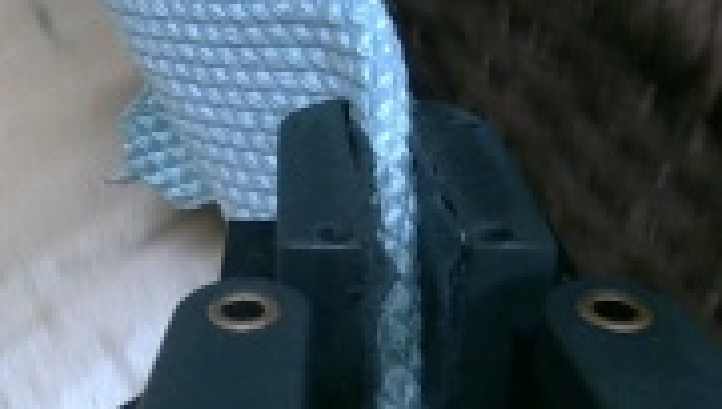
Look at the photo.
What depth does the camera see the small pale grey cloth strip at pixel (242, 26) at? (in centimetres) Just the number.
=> 10.7
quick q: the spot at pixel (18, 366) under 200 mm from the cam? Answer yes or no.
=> Yes
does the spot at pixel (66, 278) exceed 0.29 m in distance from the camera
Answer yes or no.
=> No
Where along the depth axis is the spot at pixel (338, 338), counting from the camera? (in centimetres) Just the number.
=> 7.9
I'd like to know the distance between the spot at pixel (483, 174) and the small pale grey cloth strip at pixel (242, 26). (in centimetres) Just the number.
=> 3.8
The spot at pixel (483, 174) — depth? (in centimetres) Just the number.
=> 8.9
